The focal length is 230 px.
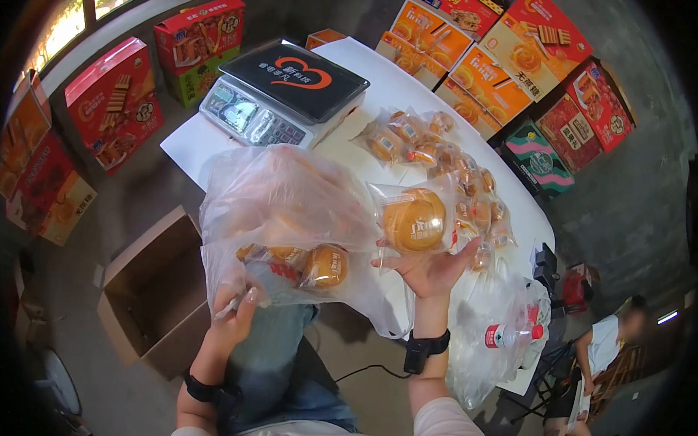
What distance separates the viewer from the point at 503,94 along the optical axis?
2.740 feet

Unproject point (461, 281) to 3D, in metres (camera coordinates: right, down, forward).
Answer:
(0.291, 0.164, 0.540)

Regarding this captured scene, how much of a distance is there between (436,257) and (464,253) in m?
0.041

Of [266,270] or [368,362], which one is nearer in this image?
[266,270]

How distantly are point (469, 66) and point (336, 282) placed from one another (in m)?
1.121

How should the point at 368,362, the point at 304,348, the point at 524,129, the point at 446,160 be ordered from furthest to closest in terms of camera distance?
1. the point at 524,129
2. the point at 368,362
3. the point at 446,160
4. the point at 304,348

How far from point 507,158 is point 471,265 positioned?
89.1 cm

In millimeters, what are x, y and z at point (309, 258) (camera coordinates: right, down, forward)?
(-71, 73, 412)

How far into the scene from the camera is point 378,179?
1.831ft

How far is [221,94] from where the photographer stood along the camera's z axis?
1.520ft

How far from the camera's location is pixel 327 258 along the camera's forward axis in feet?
1.352

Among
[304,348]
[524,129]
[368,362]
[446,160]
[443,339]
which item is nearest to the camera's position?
[443,339]

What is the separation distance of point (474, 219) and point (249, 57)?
76.4cm

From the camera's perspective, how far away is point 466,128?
89.1cm

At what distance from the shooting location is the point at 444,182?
598 mm

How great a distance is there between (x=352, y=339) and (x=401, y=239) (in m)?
0.710

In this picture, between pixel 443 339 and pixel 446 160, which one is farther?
pixel 446 160

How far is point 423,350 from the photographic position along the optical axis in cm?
30.3

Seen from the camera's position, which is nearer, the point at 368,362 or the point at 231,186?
the point at 231,186

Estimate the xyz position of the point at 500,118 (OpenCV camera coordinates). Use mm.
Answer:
(781, -508, 944)

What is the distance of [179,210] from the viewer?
61.8cm

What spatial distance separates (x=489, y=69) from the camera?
78.5cm

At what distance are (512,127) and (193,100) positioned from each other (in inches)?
69.43
